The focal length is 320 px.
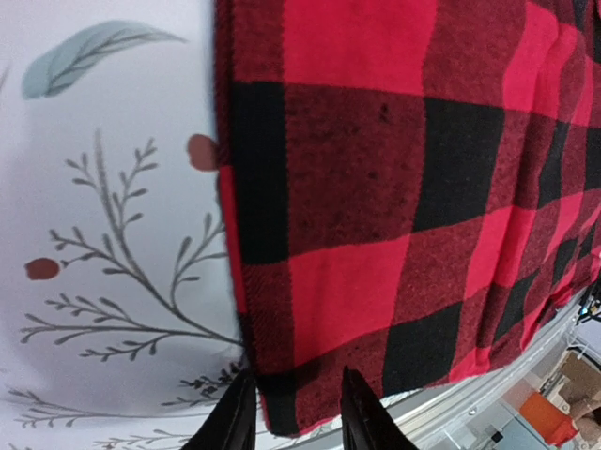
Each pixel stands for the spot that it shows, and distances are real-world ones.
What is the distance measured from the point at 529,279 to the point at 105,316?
0.623 feet

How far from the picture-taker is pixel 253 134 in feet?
0.202

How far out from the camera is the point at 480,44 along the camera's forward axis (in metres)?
0.073

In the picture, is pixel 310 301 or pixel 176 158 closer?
pixel 176 158

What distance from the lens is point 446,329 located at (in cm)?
12.2

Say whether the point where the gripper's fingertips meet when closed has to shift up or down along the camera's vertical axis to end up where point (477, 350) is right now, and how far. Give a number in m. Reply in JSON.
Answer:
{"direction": "down", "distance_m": 0.019}

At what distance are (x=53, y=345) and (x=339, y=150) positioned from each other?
86mm

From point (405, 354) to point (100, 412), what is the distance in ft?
0.372

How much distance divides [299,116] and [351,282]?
48mm

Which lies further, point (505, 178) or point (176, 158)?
point (505, 178)

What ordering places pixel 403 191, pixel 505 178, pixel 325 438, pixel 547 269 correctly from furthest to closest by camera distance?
1. pixel 547 269
2. pixel 325 438
3. pixel 505 178
4. pixel 403 191

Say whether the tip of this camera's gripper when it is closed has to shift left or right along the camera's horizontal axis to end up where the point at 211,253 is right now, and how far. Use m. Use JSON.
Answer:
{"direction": "left", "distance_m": 0.020}

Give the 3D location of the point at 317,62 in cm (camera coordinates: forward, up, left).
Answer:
(6.0, 3.2, -0.4)

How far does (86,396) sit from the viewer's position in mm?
71

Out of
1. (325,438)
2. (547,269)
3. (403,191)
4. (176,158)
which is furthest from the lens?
(547,269)

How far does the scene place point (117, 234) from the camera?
0.195ft

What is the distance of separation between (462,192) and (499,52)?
4.8 centimetres

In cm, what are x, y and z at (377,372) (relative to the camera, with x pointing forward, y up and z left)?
(11.4, -6.0, -3.1)

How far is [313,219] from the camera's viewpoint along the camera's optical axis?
74mm

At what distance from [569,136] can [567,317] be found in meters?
0.362

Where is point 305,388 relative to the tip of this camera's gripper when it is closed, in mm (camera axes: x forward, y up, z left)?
(5, -5, -2)

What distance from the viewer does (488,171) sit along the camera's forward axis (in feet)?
0.313

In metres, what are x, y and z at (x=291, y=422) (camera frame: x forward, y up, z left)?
(0.104, -0.076, 0.002)

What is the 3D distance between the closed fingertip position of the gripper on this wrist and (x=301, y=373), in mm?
3

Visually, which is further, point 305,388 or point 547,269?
point 547,269

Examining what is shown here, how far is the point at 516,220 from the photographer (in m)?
0.116

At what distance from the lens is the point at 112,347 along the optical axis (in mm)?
68
